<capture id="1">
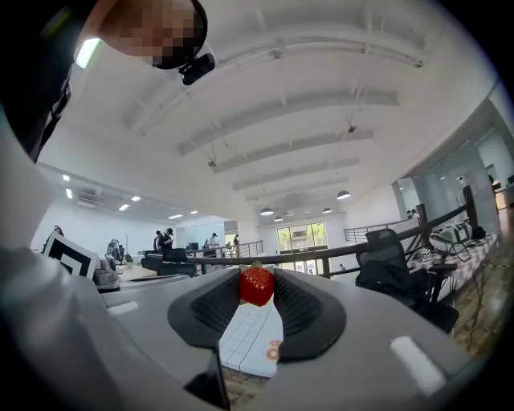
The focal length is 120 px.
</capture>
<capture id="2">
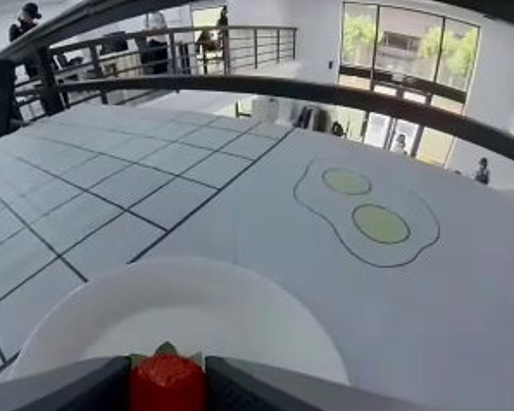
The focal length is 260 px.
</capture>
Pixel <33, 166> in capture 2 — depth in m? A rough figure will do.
0.3 meters
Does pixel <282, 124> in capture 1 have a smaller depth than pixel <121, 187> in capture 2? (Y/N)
N
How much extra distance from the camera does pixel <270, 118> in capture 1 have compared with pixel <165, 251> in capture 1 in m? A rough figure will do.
0.9 meters
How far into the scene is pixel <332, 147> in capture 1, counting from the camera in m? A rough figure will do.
3.3 meters
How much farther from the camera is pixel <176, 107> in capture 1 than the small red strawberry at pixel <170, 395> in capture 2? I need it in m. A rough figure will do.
1.4 meters
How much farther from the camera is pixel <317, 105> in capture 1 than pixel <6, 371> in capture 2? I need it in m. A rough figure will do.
1.8 meters
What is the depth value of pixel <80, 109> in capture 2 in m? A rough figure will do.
0.5 meters
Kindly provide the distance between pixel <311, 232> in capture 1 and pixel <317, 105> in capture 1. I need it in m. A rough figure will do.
5.8 meters
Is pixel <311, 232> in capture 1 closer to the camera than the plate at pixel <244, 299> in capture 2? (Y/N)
N
